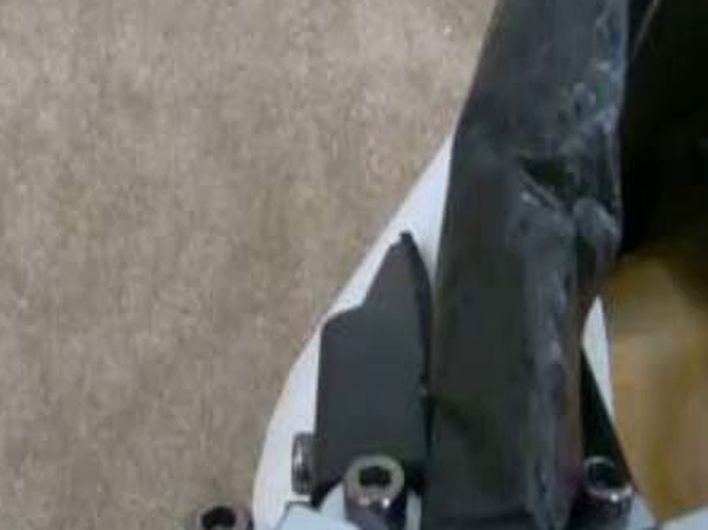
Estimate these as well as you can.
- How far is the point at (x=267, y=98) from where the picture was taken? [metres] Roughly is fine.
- approx. 0.61 m
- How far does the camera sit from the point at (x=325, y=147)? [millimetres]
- approx. 613 mm
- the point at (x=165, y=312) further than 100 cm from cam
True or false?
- false
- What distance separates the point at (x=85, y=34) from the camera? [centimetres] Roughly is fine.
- approx. 57 cm
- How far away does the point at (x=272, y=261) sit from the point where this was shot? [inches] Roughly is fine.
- approx. 22 in
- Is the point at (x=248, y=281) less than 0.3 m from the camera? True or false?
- false
